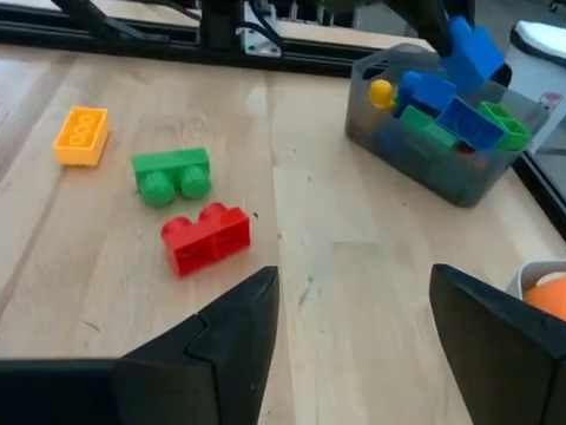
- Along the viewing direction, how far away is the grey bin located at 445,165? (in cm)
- 37.6cm or so.
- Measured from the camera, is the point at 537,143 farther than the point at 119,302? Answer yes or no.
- yes
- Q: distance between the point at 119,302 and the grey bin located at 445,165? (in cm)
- Estimated: 31.6cm.
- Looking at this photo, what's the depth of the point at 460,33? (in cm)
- 31.7cm, roughly.
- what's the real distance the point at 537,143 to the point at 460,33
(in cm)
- 211.9cm
